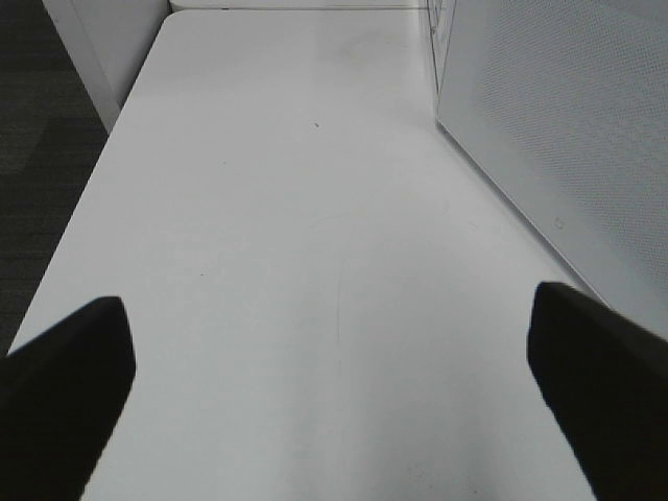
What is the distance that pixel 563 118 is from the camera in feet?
1.199

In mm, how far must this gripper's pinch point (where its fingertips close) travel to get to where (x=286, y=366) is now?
270

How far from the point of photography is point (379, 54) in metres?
0.626

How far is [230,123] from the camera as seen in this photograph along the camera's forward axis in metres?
0.557

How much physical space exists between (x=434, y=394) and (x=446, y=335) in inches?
1.84

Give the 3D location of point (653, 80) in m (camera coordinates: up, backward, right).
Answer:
(0.082, -0.291, 0.180)

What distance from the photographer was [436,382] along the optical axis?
367 mm

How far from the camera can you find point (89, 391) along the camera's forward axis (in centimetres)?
10.3

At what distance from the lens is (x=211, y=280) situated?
1.411 feet

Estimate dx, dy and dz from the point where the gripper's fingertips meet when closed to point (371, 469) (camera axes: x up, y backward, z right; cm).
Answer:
(-12.4, -21.3, 2.5)

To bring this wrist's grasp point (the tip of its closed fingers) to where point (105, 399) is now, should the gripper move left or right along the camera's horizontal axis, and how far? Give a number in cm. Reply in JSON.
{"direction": "left", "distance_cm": 4.7}

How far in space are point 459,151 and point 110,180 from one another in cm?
34.7

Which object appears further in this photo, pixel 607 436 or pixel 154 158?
pixel 154 158

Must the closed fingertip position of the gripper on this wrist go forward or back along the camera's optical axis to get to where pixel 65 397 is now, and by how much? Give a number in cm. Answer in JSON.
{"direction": "back", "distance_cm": 2.6}

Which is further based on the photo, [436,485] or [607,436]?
[436,485]

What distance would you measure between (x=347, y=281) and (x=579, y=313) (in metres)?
0.326

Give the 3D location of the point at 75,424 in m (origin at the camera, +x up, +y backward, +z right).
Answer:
(-0.037, -0.098, -0.048)

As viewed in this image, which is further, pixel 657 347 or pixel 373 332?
pixel 373 332

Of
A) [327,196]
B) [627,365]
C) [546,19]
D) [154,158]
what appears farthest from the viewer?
[154,158]

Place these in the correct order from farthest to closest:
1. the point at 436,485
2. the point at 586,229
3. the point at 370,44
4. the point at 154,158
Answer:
the point at 370,44 → the point at 154,158 → the point at 586,229 → the point at 436,485

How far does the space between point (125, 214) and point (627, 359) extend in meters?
0.461

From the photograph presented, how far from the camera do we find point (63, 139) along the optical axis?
1640mm

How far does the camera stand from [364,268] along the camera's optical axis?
431mm

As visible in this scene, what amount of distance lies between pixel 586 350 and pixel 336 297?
1.049ft

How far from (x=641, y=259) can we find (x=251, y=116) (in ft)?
1.290

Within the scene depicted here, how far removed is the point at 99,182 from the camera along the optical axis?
0.508 m

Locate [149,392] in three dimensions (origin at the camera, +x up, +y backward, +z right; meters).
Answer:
(-0.119, -0.371, -0.130)
